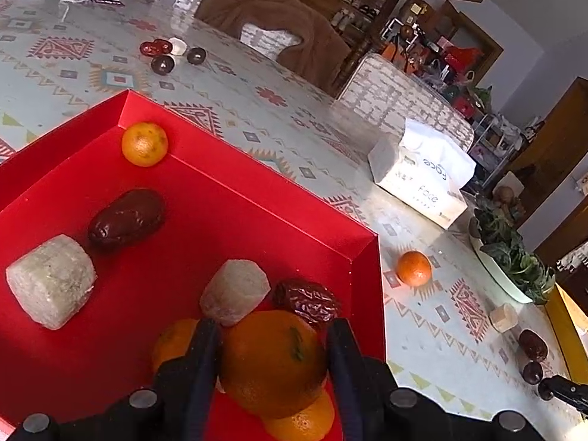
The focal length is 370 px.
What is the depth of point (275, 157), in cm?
37.6
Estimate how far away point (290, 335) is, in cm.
10.4
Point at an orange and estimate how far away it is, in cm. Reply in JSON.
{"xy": [274, 365], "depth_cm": 9.8}
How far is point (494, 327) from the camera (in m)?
0.379
